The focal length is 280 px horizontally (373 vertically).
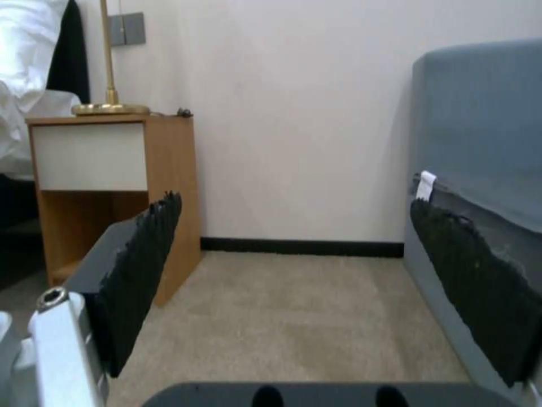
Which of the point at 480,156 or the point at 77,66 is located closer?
the point at 480,156

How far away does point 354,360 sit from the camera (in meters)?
0.648

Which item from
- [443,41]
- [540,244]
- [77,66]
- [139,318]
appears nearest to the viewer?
[139,318]

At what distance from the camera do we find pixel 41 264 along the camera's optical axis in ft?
3.754

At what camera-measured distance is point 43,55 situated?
3.318 ft

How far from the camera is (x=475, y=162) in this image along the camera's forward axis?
85.0 cm

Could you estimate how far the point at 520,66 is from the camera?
0.812 meters

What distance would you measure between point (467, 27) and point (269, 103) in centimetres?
73.3

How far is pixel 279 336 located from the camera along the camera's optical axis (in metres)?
0.728

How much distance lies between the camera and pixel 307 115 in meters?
1.093

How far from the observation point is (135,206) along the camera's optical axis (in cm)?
114.9

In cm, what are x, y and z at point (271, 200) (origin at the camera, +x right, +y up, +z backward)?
(0.3, 1.3, -115.8)

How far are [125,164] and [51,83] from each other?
602mm

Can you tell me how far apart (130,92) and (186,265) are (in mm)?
636

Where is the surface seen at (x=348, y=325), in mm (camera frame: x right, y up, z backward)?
(215, -252, -764)

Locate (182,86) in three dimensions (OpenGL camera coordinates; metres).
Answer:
(-0.376, 0.376, -1.154)

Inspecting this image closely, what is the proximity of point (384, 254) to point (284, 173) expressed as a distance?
474 mm

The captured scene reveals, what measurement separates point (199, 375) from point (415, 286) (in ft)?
2.377

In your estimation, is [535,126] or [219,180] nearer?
[535,126]

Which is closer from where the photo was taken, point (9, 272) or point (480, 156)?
point (480, 156)

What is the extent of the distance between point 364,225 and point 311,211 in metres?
0.216

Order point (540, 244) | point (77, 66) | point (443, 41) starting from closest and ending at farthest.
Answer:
point (540, 244) < point (443, 41) < point (77, 66)

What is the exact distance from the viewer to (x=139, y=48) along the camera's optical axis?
45.64 inches
